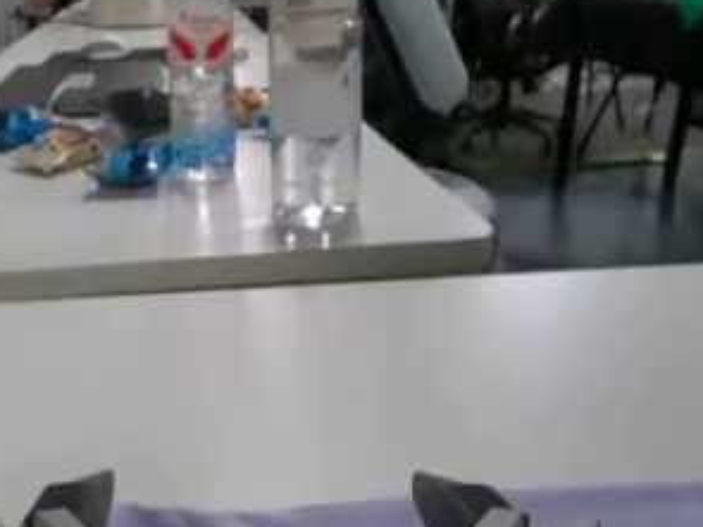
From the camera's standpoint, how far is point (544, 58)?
12.041ft

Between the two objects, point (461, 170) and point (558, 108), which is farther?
point (558, 108)

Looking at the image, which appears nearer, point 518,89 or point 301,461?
point 301,461

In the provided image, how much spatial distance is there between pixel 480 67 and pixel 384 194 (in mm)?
3226

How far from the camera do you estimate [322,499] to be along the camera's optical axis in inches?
12.42

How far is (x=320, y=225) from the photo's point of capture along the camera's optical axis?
1.956 feet

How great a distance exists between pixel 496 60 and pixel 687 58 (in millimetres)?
1289

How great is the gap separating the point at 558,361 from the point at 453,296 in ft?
0.28

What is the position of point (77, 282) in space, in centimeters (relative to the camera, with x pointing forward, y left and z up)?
(52.2, 19.0, -1.3)

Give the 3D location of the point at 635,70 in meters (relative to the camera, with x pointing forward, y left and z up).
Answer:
(2.727, -0.885, 0.610)

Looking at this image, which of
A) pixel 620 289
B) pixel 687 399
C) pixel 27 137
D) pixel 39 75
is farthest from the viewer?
pixel 39 75

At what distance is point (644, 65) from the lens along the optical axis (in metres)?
2.69

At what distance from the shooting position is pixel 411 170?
0.74m

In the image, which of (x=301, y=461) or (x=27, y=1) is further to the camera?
(x=27, y=1)

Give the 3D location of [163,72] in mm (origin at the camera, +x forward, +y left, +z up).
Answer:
(1204, 293, 295)

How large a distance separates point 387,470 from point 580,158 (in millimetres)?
3503

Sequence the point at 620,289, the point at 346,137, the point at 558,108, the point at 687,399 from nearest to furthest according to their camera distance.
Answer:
the point at 687,399
the point at 620,289
the point at 346,137
the point at 558,108

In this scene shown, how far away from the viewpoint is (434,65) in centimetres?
217.4

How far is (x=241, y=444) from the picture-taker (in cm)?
34.5

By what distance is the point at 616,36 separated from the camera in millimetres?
2781

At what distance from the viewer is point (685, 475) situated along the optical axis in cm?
34.5

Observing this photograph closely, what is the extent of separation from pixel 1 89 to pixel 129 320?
0.79 m

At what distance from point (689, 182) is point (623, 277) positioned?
122.73 inches
